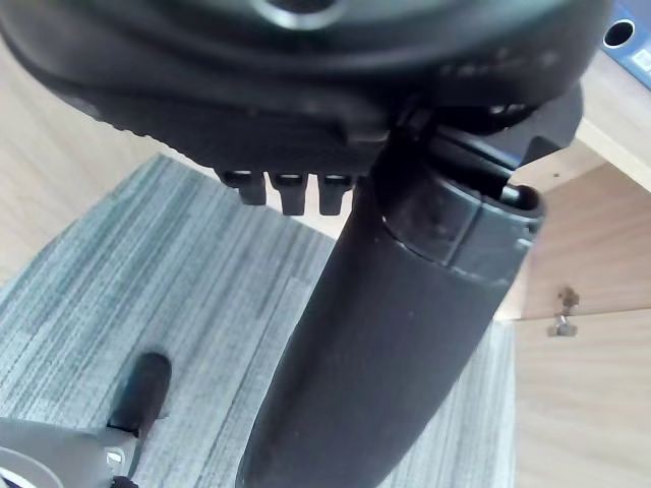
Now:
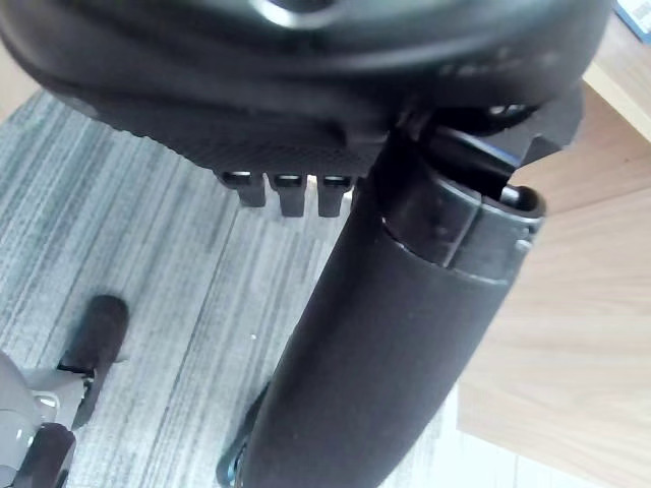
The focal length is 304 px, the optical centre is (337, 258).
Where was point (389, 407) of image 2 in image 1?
on the gripper
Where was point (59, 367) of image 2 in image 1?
[108, 425]
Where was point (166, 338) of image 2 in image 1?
[209, 402]
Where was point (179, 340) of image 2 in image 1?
[220, 406]
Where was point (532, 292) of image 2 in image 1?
[595, 395]
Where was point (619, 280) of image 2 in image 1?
out of view
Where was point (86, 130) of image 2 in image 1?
[168, 204]
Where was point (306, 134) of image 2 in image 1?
on the gripper
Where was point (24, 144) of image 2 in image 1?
[115, 214]
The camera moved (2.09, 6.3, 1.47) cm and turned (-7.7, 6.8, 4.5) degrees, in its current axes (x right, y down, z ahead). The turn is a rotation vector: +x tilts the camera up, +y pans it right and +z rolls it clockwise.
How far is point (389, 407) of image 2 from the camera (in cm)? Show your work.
Same point in image 1: it moves with the camera, so can't triangulate
Depth by eye ≈ 6.4 cm
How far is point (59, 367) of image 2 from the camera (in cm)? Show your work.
Same point in image 1: (108, 425)
Lens distortion: small
Corrected for the turn = (108, 425) rotated by (7.7, -6.8, -4.5) degrees = (78, 407)
Disparity in y = 407 - 367 = 40 px
Pixels from centre = 407 - 258 = 149 px
Depth = (focal length × move down - pixels from centre × move ahead) / disparity = (304 × 6.3 - 149 × 1.47) / 40 = (1915.2 - 219.03) / 40 = 1696.17 / 40 = 42.4 cm
